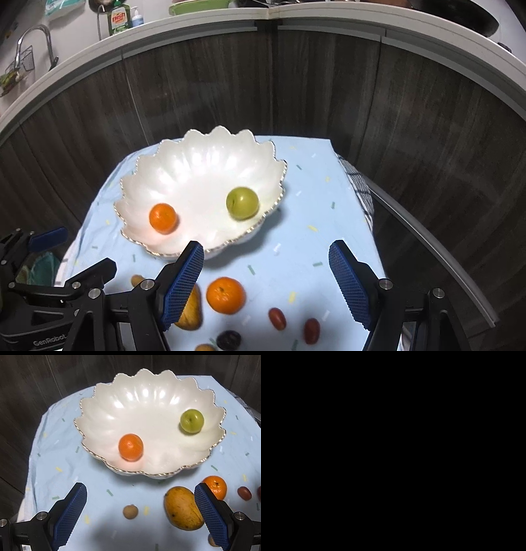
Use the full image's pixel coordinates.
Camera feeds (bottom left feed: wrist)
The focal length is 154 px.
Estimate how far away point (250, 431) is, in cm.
30.0
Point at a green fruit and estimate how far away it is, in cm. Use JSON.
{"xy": [192, 422], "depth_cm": 27.3}
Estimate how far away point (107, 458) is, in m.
0.24
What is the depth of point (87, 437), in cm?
25.4
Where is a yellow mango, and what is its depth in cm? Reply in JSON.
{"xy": [181, 509], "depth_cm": 19.1}
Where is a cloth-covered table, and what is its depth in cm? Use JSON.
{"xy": [255, 463], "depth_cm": 25.1}
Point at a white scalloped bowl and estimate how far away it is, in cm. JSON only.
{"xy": [117, 403], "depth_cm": 35.5}
